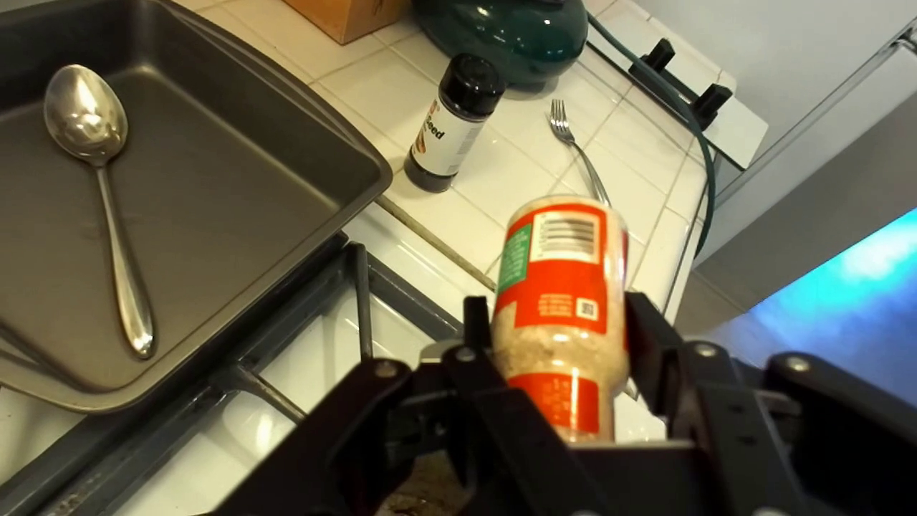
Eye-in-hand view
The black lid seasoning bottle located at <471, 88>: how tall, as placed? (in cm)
11.3 cm
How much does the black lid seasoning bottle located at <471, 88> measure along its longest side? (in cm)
11.4 cm
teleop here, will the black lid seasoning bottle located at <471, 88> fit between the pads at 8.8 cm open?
yes
